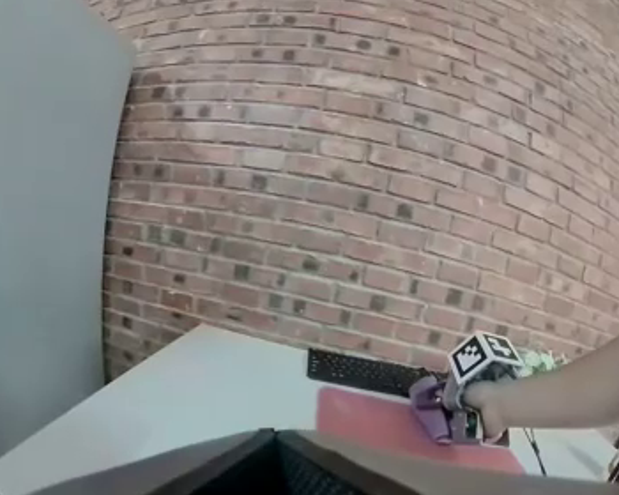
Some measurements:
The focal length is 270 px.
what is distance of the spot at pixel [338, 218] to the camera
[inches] Seen from the camera, the spot at pixel [338, 218] lies at a depth of 26.1 inches.
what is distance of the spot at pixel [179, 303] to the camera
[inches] Seen from the camera, the spot at pixel [179, 303] lies at a depth of 27.0 inches.
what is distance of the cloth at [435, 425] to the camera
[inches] Seen from the camera, the cloth at [435, 425] lies at a depth of 14.8 inches.
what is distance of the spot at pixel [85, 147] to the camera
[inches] Seen from the camera, the spot at pixel [85, 147] lies at a depth of 20.0 inches.
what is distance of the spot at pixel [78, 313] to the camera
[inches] Seen from the camera, the spot at pixel [78, 313] lies at a depth of 21.0 inches.
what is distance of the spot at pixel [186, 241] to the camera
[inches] Seen from the camera, the spot at pixel [186, 241] lies at a depth of 26.7 inches.
